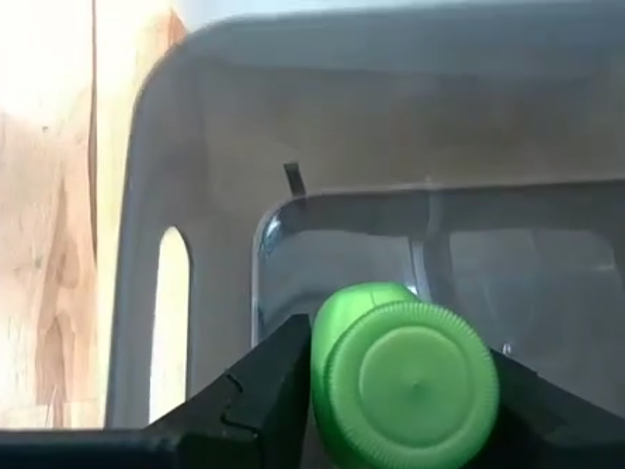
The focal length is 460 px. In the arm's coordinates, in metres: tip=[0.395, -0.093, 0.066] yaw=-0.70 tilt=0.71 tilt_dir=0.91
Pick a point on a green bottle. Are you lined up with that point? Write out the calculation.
Green bottle: pixel (405, 386)
Going straight down, the gripper lands at: (367, 336)
Offset right in the picture ≈ 0.003 m
Offset up in the picture ≈ -0.014 m
Picture right, in the arm's axes = (cos(yaw), sin(yaw)) = (cos(-0.70), sin(-0.70)) = (0.765, -0.644)
Picture up, in the arm's axes = (-sin(yaw), cos(yaw)) = (0.644, 0.765)
Move = offset right × picture right + offset up × picture up = 0.003 × (0.765, -0.644) + (-0.014) × (0.644, 0.765) = (-0.007, -0.013) m
Target = tip + move = (0.395, -0.093) + (-0.007, -0.013) = (0.388, -0.106) m
Distance to move = √((-0.007)² + (-0.013)²) = 0.015 m
Lined up (within 0.02 m)? 0.015 < 0.02, so yes
